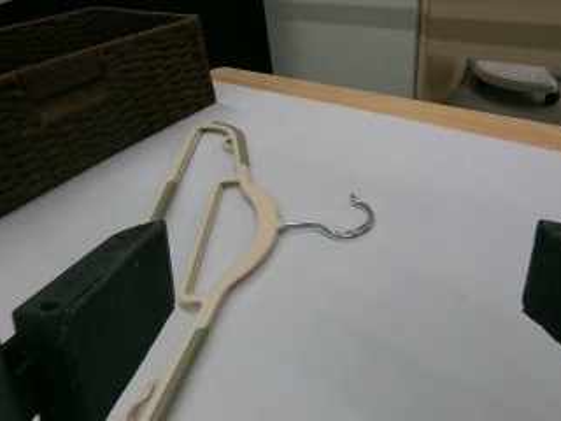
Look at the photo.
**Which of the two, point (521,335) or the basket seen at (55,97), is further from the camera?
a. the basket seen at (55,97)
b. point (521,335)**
a

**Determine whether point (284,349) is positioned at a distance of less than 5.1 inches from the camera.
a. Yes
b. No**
b

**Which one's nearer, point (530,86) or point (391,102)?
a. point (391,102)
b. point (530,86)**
a

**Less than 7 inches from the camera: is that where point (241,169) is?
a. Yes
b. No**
b

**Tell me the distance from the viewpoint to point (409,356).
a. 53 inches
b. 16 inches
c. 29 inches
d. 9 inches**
d

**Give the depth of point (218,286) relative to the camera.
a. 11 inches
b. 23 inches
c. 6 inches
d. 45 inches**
a

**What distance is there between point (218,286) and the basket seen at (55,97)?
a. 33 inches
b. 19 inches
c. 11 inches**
c

